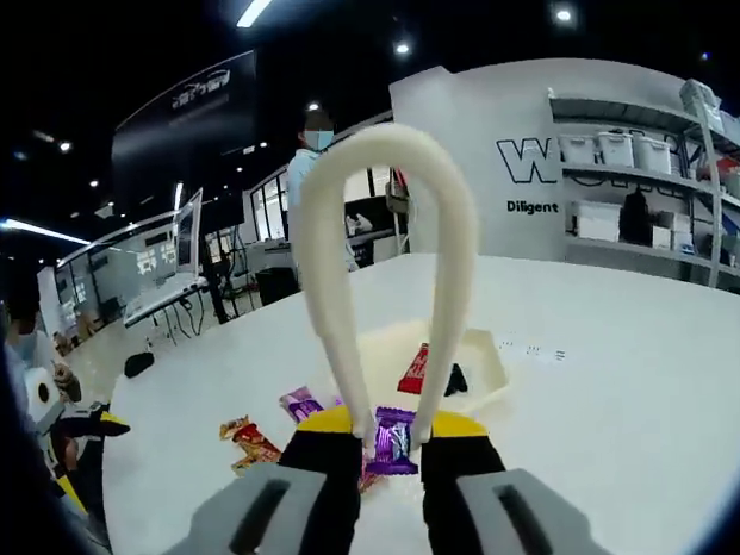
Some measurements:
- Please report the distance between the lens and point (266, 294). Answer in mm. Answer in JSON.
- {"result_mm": 2578}
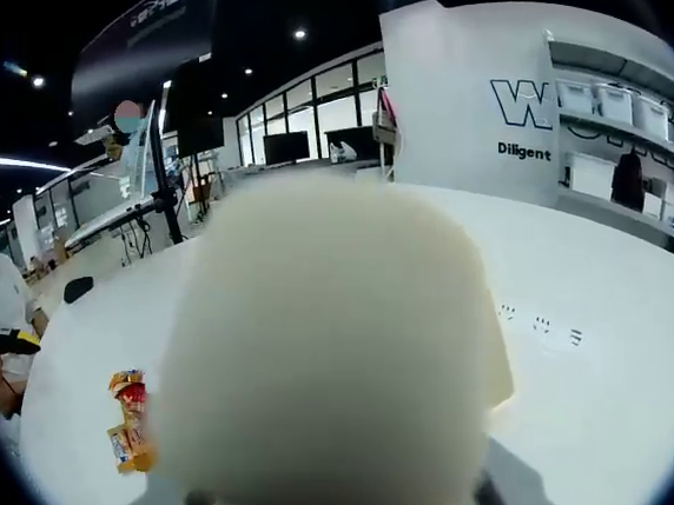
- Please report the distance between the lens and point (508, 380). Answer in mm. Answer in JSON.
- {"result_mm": 105}
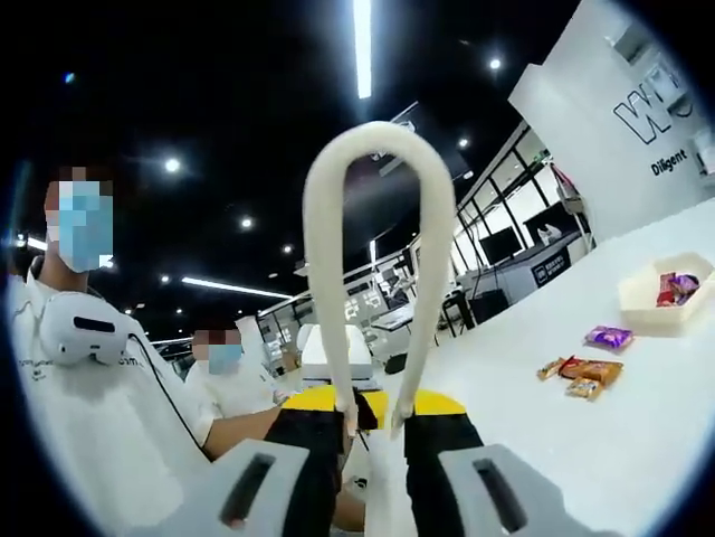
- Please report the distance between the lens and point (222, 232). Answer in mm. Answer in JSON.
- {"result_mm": 2965}
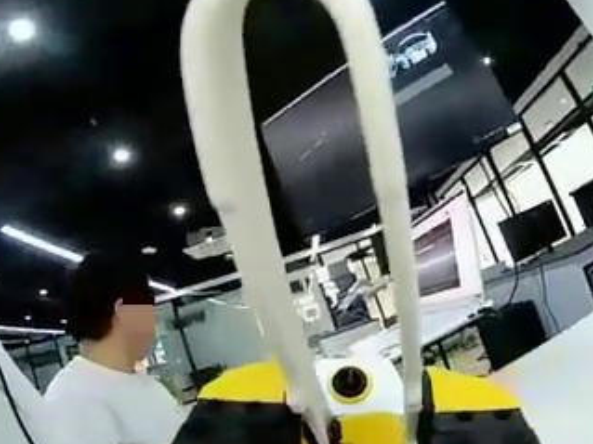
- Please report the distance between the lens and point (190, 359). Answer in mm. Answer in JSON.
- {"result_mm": 5587}
